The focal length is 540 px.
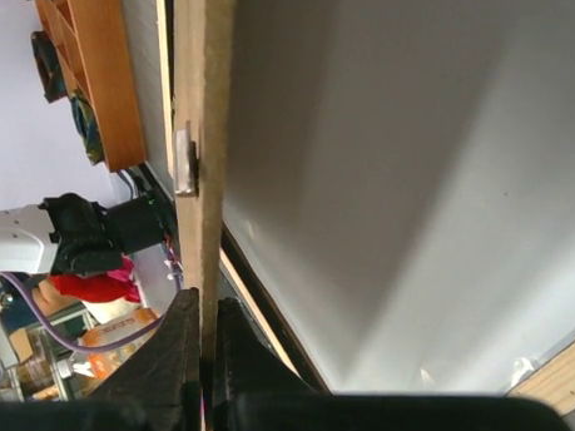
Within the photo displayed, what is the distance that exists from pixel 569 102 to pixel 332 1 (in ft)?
0.369

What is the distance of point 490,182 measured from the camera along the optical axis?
197 millimetres

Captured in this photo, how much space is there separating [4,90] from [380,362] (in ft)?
2.318

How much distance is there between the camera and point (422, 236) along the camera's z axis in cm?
23.9

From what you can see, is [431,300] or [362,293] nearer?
[431,300]

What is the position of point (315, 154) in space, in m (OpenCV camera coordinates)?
(0.014, -0.032, 0.296)

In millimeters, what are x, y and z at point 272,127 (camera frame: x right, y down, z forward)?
(-10, -53, 330)

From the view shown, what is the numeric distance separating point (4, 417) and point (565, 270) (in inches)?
7.26

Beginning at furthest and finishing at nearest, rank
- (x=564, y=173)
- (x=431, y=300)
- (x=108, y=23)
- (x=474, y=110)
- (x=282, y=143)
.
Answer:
(x=108, y=23), (x=282, y=143), (x=431, y=300), (x=474, y=110), (x=564, y=173)

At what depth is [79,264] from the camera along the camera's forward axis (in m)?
0.578

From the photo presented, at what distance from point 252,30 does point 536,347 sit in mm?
215

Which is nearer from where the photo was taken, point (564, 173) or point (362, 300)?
point (564, 173)

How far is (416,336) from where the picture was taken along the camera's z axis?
0.270 m

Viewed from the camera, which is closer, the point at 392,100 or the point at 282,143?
the point at 392,100

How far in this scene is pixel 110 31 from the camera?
0.530m

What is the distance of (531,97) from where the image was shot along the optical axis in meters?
0.172

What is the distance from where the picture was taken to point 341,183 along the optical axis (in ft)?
0.925

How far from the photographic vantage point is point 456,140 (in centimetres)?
20.4

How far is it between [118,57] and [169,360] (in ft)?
1.711

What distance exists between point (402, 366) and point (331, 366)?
93mm

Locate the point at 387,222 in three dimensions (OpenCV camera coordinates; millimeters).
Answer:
(45, 3, 258)

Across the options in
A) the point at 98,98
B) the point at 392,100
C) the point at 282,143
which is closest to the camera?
the point at 392,100

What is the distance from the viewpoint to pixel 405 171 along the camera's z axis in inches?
9.25
